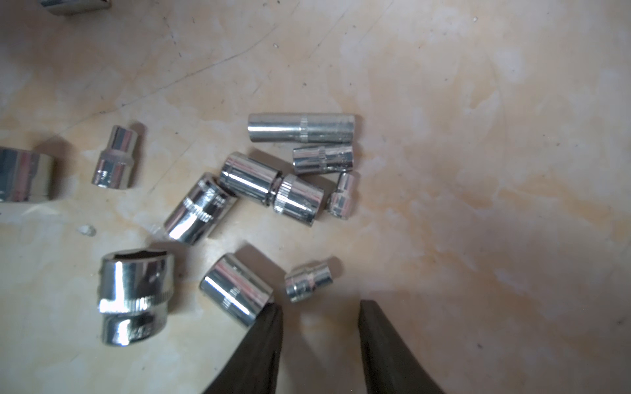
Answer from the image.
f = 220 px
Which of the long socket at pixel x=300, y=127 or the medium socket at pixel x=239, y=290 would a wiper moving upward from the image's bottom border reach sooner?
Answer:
the medium socket
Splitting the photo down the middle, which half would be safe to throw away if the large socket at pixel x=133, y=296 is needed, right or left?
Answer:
right
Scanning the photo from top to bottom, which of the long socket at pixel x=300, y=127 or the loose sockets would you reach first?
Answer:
the long socket
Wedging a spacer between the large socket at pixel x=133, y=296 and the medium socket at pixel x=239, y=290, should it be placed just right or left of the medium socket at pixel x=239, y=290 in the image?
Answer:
left
